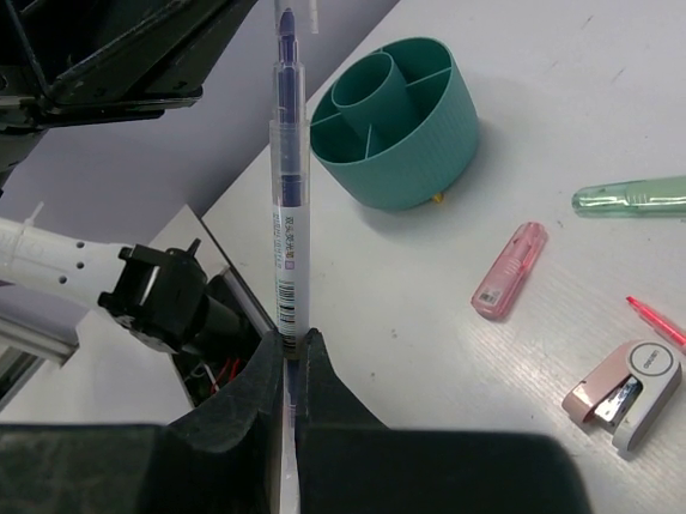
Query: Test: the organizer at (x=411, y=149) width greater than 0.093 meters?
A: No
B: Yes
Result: B
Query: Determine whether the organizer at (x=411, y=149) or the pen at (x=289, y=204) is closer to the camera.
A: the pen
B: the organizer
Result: A
